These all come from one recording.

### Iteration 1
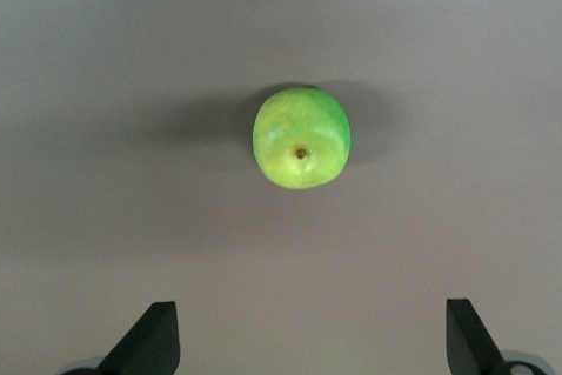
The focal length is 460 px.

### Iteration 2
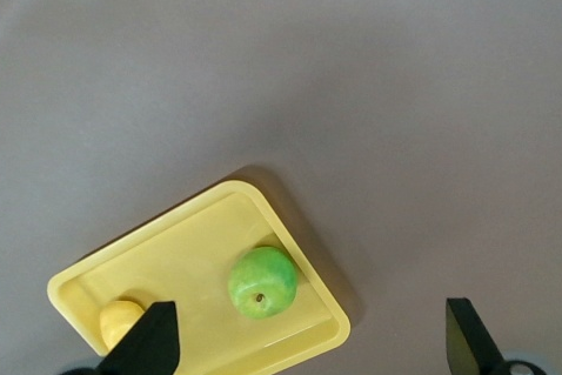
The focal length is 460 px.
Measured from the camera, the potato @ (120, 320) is 580 mm away.
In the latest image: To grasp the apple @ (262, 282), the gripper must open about 80 mm.
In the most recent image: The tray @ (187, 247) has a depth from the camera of 582 mm.
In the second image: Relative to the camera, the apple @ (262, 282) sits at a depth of 511 mm.
